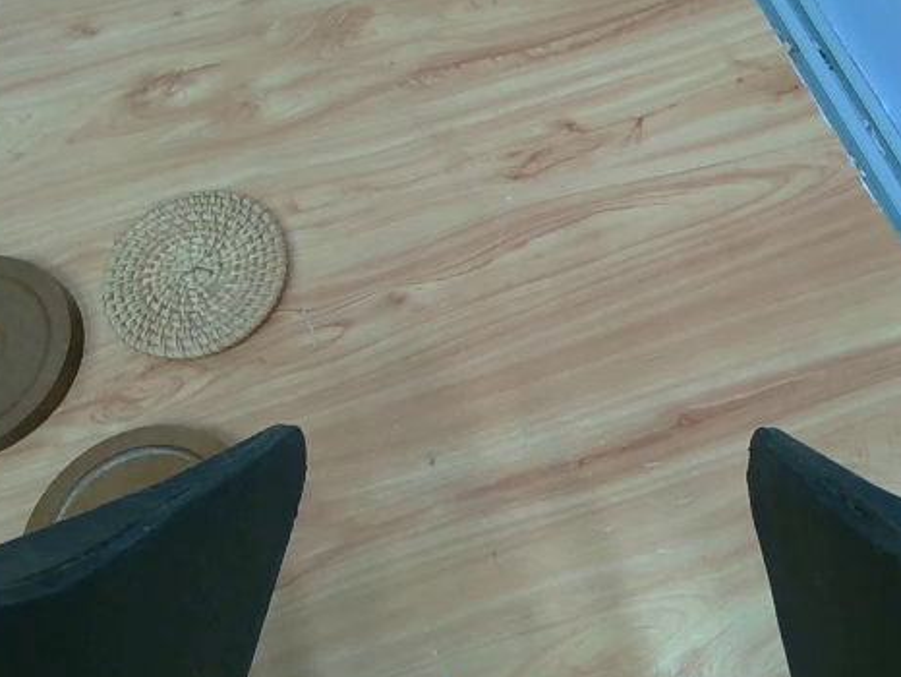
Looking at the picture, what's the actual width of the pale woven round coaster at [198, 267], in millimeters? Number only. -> 96
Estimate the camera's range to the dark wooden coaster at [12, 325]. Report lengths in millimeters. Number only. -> 380
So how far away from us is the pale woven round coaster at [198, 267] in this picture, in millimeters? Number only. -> 394
